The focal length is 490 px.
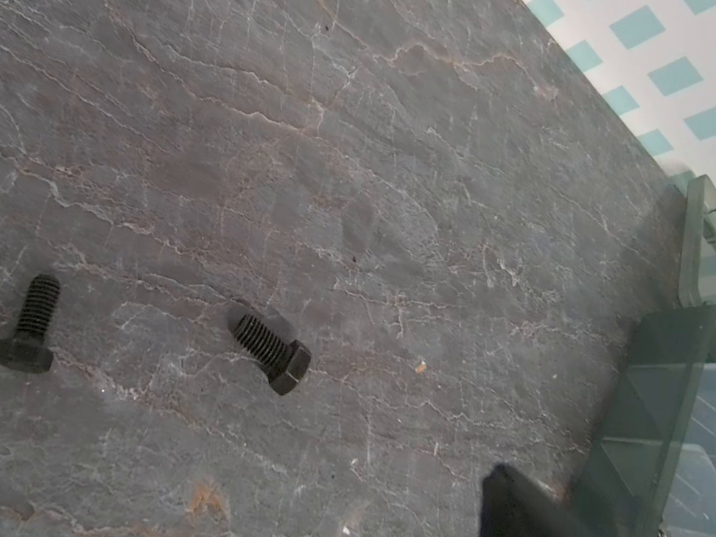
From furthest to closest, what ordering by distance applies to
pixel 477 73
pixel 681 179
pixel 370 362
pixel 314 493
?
pixel 681 179 > pixel 477 73 > pixel 370 362 > pixel 314 493

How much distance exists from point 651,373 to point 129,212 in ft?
1.21

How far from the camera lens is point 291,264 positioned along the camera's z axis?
0.836 feet

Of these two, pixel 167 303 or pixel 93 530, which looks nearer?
pixel 93 530

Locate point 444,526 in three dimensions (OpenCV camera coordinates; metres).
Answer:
(0.040, 0.123, 0.290)

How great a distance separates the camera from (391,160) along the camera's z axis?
1.041 ft

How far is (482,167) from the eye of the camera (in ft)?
1.24

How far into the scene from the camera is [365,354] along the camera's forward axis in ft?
0.91

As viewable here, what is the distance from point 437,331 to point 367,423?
7.3cm

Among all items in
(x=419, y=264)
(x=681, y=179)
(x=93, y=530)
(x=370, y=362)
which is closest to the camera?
(x=93, y=530)

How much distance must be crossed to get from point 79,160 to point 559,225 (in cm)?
35.2

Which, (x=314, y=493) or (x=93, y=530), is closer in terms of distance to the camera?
(x=93, y=530)

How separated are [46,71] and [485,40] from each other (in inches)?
13.29

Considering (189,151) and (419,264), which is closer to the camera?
(189,151)

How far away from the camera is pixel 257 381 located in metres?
0.23

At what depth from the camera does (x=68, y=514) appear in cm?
17.0

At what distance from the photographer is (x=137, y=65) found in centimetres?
21.4

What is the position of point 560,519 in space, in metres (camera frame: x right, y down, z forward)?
(0.029, 0.036, 0.092)

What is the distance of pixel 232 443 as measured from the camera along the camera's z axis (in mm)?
218

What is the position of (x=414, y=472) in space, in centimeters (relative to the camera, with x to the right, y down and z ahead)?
(2.5, 9.7, 28.4)

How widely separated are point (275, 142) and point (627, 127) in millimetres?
402

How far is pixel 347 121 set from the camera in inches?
11.79

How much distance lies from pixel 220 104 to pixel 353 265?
0.357 feet
